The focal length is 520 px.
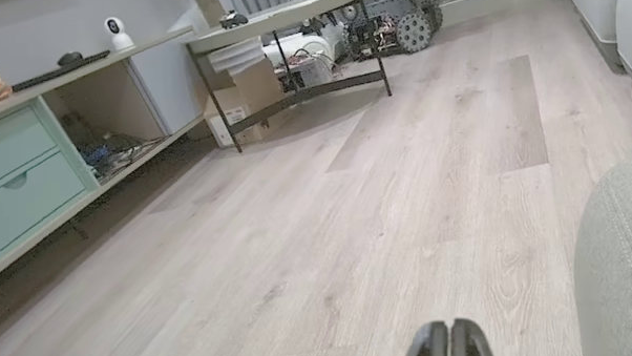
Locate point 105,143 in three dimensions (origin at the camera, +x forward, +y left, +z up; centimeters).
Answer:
(230.8, 79.2, 12.0)

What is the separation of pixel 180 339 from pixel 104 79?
142.8 cm

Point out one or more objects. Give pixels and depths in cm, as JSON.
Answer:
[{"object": "small table", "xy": [301, 12], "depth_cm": 227.7}]

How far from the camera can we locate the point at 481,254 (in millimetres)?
1005

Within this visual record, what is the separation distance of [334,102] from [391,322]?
188.1 cm

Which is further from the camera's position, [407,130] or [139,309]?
[407,130]

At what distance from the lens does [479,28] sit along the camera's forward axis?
3080 millimetres

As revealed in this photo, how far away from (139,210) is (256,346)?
1316 millimetres

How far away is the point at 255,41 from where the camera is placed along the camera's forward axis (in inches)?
98.18

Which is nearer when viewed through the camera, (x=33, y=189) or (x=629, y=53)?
(x=629, y=53)

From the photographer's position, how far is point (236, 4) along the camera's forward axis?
11.820ft

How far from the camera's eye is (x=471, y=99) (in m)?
1.944

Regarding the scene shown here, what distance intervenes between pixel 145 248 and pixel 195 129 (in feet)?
3.793

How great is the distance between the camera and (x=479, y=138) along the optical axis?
1582 mm

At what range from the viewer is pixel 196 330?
1.202m

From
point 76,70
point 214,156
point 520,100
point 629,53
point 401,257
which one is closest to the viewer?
point 401,257

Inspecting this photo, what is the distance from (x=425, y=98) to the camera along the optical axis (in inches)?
86.46

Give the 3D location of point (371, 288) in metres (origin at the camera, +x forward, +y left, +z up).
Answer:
(1.063, -0.110, -0.226)
